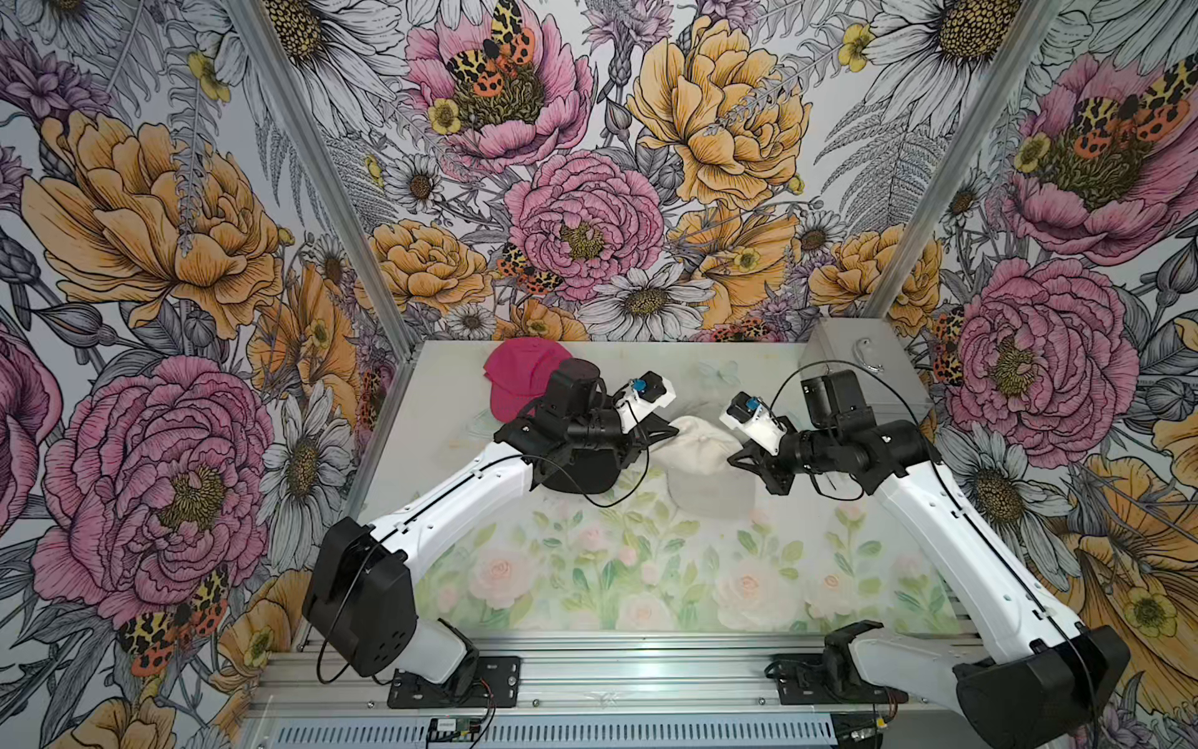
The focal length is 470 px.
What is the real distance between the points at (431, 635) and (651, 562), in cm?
43.0
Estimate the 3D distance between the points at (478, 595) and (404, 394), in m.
0.540
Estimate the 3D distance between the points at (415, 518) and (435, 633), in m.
0.200
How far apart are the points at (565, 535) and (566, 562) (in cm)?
5.2
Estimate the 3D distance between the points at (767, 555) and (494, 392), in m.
0.700
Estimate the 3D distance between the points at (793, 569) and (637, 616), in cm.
30.0
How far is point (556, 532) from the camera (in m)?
0.922
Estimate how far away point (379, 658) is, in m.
0.444
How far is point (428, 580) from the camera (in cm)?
85.9
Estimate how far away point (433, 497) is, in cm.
49.4
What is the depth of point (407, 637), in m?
0.468
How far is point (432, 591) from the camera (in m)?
0.850
